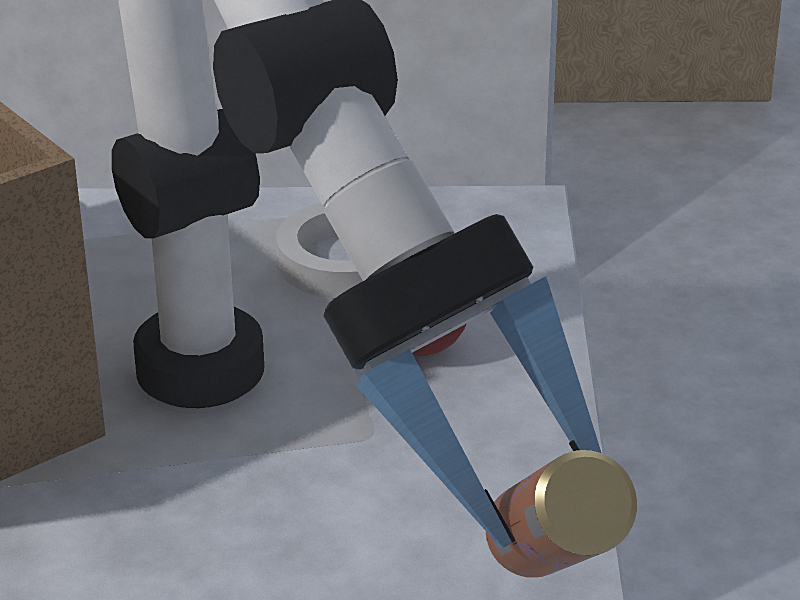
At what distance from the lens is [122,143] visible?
130.2 cm

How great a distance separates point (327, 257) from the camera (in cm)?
155.0

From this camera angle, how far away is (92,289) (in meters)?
1.513

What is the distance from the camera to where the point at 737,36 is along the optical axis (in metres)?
3.696

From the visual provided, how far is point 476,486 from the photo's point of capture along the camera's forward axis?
103.3 cm

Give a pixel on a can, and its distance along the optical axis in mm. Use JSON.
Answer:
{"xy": [565, 514], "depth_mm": 975}

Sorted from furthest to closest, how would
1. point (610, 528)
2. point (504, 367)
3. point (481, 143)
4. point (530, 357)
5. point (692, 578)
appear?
point (692, 578)
point (481, 143)
point (504, 367)
point (530, 357)
point (610, 528)

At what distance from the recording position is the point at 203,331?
1.366 metres

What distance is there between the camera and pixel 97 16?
1935 mm

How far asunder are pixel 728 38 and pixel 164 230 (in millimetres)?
2558

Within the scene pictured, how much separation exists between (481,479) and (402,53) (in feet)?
2.439

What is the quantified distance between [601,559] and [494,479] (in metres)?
0.105

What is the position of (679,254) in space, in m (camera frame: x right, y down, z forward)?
(0.474, -0.077, 3.312)

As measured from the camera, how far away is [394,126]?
6.570ft

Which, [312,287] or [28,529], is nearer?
[28,529]

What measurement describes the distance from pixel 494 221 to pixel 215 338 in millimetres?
376

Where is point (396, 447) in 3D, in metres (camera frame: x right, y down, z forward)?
(-0.002, 0.101, 1.343)

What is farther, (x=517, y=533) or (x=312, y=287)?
(x=312, y=287)
